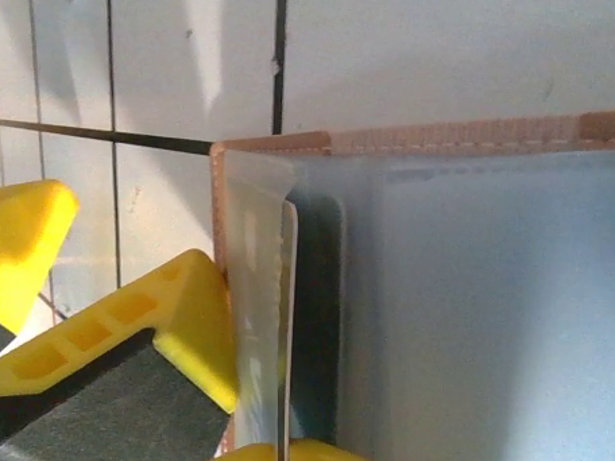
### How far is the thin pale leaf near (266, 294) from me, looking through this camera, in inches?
4.3 in.

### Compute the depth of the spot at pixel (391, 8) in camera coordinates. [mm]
100 mm.

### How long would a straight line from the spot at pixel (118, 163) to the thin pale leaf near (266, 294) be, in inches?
4.6 in.

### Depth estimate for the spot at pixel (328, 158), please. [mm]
101 mm.

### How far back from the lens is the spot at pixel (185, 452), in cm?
11.7 cm.

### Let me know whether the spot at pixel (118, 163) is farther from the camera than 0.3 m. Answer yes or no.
No.

